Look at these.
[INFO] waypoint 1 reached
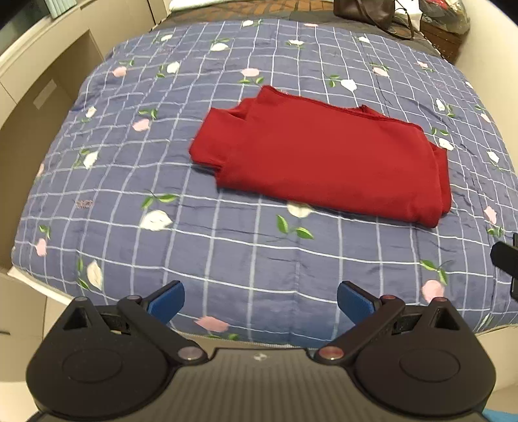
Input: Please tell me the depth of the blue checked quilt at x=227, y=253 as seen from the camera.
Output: about 377 millimetres
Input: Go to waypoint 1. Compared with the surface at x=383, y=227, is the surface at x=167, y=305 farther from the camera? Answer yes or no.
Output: no
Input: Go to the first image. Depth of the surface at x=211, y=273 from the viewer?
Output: about 367 millimetres
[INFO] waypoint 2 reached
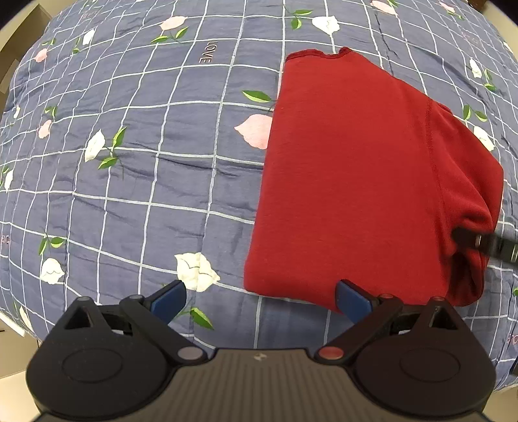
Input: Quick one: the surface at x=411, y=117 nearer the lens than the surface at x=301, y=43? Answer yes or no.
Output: yes
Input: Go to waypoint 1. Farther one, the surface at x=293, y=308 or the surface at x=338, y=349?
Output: the surface at x=293, y=308
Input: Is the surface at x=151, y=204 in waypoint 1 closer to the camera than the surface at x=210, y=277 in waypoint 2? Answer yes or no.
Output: no
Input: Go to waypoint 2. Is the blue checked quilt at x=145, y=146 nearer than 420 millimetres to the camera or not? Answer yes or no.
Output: yes
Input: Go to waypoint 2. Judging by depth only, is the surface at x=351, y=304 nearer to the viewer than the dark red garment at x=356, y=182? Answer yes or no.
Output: yes
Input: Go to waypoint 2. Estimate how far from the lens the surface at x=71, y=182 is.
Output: about 268 millimetres
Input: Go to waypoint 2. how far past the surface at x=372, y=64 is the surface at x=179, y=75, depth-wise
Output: about 61 millimetres
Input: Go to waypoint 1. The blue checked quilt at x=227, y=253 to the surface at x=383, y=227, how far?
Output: about 266 millimetres
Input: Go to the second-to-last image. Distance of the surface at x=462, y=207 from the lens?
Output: about 385 millimetres
